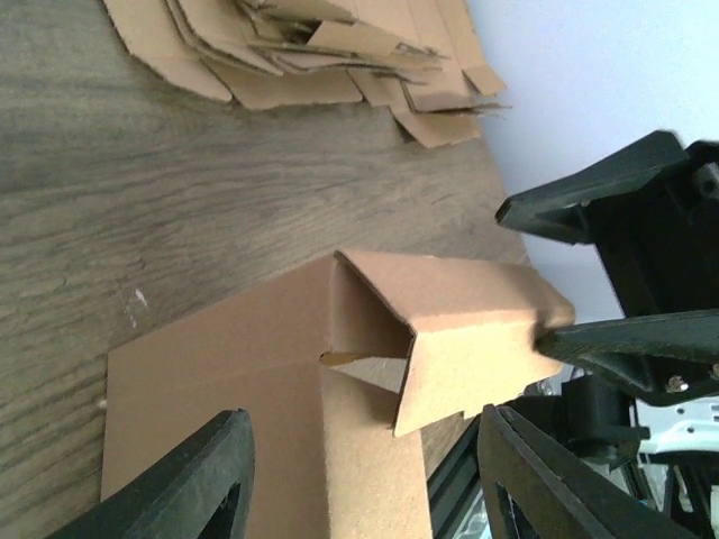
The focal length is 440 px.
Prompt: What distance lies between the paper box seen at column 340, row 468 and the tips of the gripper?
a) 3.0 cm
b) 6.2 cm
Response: a) 3.0 cm

